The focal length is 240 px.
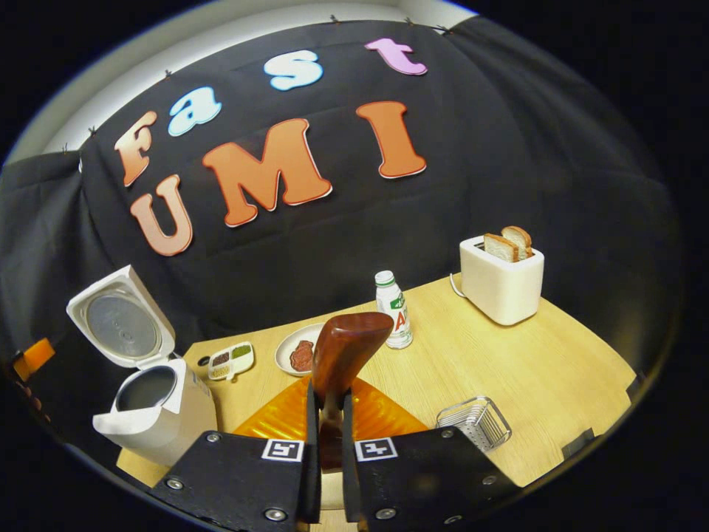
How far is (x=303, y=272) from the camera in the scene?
0.759 meters

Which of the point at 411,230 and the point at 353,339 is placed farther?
the point at 411,230

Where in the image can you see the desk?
(538,369)

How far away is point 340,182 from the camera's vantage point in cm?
66.8

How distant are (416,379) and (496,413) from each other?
0.606 feet

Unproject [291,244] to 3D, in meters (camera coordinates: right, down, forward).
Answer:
(-0.197, -0.078, 0.719)

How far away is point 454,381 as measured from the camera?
0.358 m

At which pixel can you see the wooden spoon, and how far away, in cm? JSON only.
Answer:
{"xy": [343, 355], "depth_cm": 8.4}

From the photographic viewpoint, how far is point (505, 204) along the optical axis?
29.24 inches

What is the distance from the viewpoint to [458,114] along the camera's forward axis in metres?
0.611

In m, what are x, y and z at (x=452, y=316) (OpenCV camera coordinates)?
(0.252, 0.143, 0.554)

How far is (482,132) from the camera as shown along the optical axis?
0.638 m

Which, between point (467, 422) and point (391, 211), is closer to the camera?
point (467, 422)

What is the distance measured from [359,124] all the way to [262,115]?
305 millimetres

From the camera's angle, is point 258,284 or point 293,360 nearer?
point 293,360

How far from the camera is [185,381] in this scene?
1.012 feet

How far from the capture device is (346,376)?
9.4 cm

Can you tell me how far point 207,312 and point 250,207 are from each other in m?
0.481

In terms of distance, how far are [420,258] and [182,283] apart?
0.866 m
